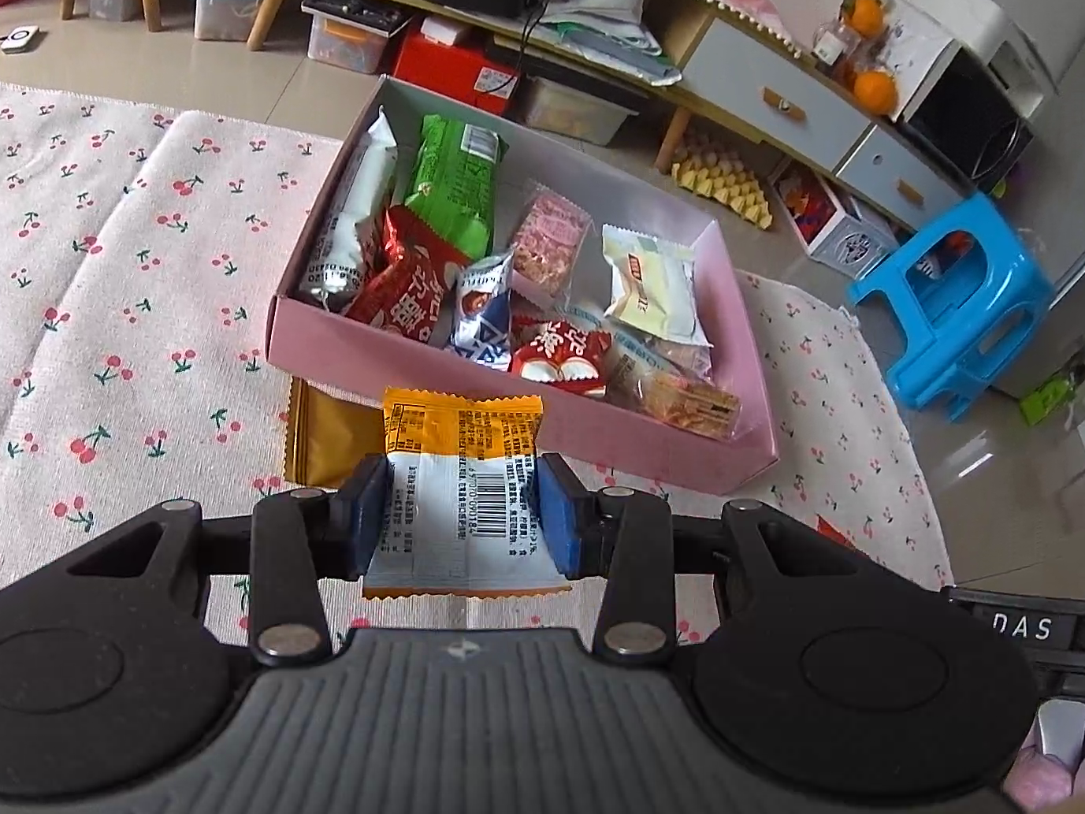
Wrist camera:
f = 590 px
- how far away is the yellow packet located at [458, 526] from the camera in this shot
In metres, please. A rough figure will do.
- 0.13 m.
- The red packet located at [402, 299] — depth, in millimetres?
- 247 mm.
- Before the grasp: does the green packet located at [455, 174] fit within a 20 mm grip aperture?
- No.
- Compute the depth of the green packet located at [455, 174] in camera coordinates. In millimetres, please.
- 296 mm.
